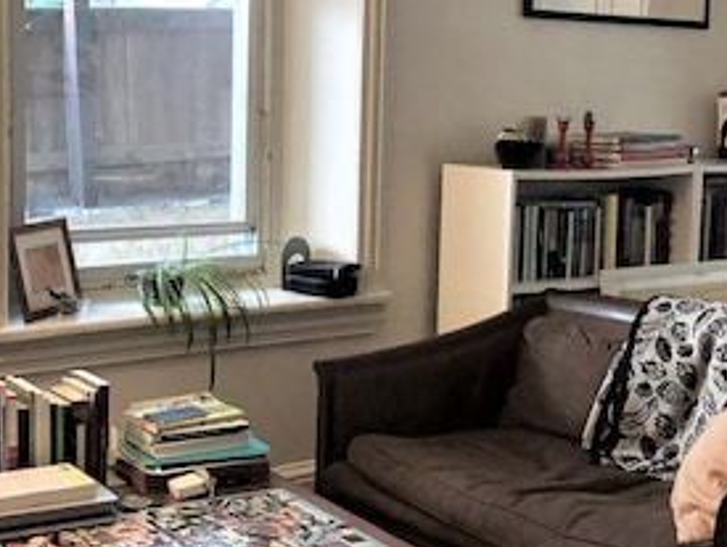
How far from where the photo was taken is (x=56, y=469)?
105 inches

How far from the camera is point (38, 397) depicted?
8.97ft

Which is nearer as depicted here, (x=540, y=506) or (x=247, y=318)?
(x=540, y=506)

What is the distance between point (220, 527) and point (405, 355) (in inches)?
36.0

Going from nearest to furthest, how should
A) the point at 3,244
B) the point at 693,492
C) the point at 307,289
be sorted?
the point at 693,492 → the point at 3,244 → the point at 307,289

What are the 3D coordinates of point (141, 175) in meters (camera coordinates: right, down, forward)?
(-0.63, -0.28, 3.68)

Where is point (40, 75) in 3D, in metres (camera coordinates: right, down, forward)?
(-0.86, -0.53, 3.45)

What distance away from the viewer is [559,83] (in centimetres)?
420

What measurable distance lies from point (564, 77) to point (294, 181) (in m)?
0.96

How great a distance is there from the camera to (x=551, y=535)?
2.73 m

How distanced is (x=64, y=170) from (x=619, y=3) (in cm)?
192

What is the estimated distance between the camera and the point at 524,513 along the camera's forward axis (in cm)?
281

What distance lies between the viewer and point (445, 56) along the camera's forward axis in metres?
3.92

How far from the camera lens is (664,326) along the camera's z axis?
10.5ft

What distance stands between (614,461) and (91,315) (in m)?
1.34

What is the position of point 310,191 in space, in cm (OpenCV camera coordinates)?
(-16, -24, 387)

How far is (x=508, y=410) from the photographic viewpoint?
351 centimetres

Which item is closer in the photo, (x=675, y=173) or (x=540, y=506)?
(x=540, y=506)

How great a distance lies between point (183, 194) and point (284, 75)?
47cm

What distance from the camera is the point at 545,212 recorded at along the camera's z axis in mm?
3858

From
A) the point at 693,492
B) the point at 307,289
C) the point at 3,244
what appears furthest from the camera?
the point at 307,289

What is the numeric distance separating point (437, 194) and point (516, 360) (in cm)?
63

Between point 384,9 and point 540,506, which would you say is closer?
point 540,506
